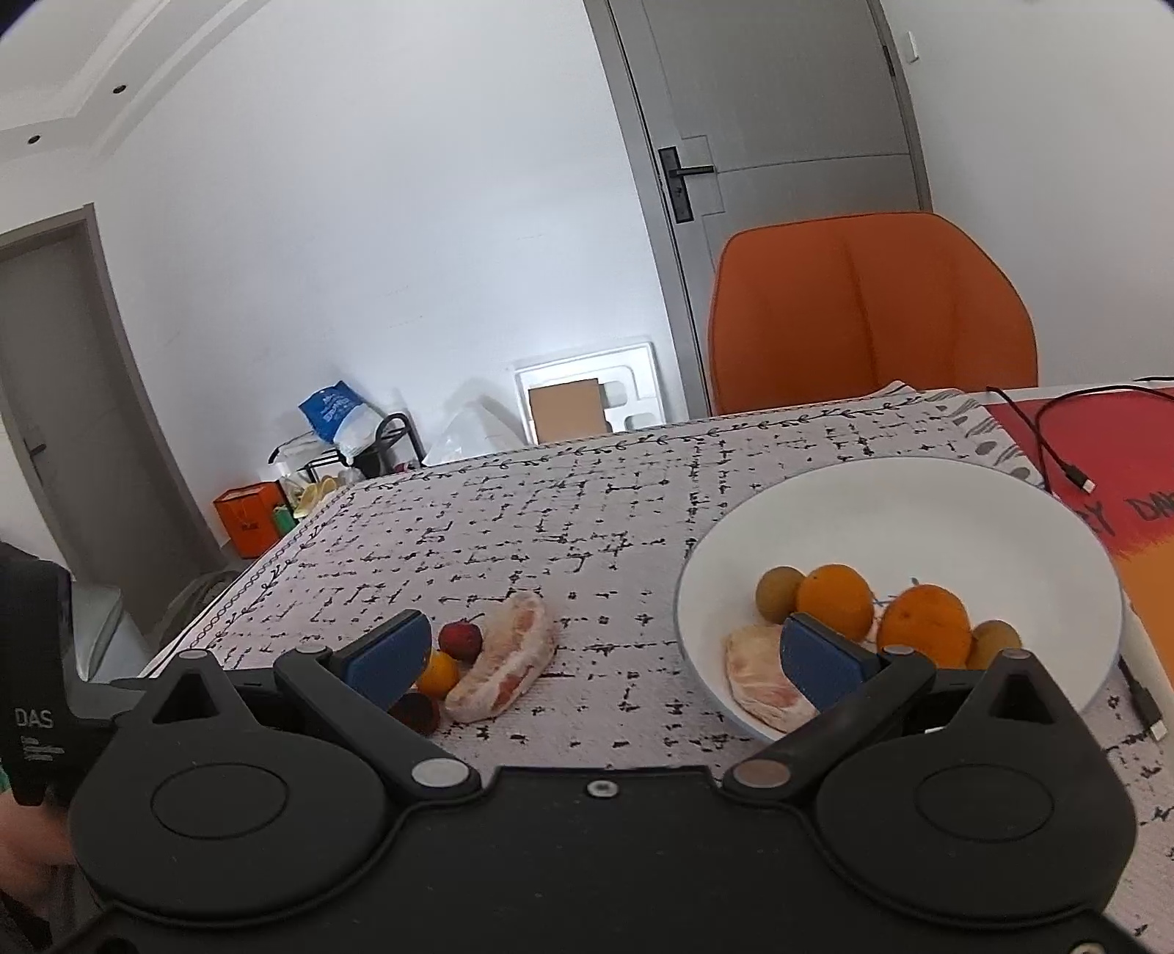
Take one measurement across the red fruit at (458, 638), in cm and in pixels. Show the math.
True size ≈ 2.5 cm
Endpoints: (440, 629), (481, 649)
Size in the image = √((481 - 440)² + (649 - 629)²) = 46 px
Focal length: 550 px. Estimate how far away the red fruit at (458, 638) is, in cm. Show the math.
Depth = focal length · true size / size in the image = 550 · 2.5 / 46 = 29.9 cm
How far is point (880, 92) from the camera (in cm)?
117.2
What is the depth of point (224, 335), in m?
1.93
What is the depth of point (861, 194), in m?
1.35
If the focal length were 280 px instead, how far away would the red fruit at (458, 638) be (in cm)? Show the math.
Depth = focal length · true size / size in the image = 280 · 2.5 / 46 = 15.2 cm
